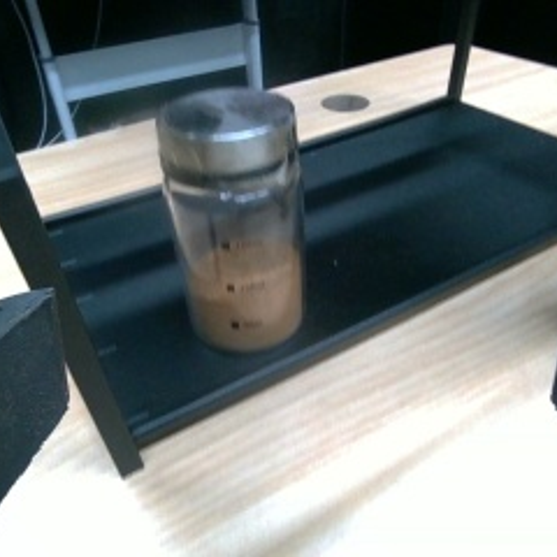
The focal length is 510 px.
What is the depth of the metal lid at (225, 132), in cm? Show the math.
Real size ≈ 5.3 cm
Edge pixels: (156, 132), (293, 132)
Size in pixels = 293 − 156 = 137 px
Distance = focal length × real size / size in pixels = 510 × 5.3 / 137 = 19.7 cm
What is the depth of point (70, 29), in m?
1.718
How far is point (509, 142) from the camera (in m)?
0.399
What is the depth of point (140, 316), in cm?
26.9
